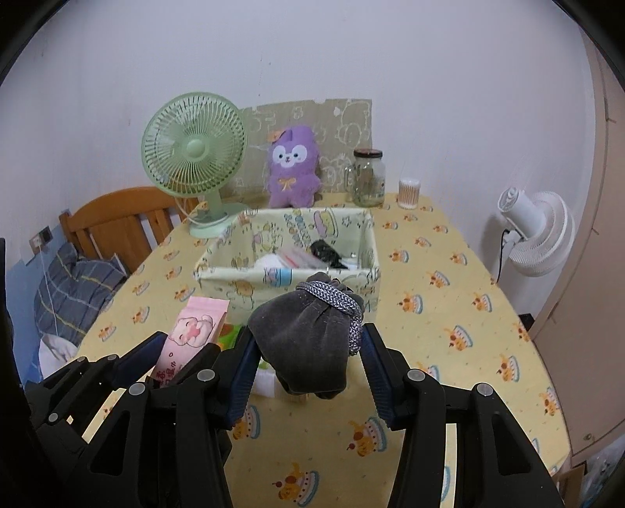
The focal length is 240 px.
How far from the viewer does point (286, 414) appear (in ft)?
0.659

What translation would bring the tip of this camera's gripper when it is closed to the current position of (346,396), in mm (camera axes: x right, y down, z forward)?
(34, 91, 84)

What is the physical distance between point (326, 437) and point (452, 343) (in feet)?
0.596

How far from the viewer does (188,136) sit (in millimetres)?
352

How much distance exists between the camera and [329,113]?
55.1 cm

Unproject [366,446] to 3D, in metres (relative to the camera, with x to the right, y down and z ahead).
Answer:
(0.050, 0.159, 0.167)

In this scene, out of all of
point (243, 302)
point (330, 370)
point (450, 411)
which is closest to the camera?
point (450, 411)

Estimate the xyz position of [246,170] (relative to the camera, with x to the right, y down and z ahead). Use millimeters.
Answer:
(-192, -289, 661)

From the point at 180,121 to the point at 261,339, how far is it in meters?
0.438

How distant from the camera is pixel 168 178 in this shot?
38.3 cm

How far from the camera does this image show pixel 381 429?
179mm

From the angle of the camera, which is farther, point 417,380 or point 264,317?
point 264,317

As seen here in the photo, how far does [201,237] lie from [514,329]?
628 millimetres

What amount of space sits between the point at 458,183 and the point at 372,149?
314 millimetres

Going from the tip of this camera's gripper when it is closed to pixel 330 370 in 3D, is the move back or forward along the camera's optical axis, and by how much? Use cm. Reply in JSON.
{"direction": "back", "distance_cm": 3.6}

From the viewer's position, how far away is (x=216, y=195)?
527 millimetres

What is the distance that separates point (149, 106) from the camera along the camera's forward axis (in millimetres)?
517

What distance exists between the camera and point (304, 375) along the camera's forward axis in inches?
3.61

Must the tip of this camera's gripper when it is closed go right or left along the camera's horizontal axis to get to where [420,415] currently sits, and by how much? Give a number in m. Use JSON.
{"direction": "right", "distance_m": 0.031}

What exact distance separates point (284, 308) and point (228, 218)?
1.628 ft

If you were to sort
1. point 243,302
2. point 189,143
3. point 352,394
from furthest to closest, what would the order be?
point 189,143, point 243,302, point 352,394

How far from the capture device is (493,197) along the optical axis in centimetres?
62.1

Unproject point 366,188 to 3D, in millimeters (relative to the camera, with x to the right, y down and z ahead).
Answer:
(136, -193, 556)

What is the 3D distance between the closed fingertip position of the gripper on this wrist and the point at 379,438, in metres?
0.139

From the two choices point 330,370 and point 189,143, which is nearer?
point 330,370

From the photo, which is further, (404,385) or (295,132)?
(295,132)

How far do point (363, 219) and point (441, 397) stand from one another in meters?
0.289
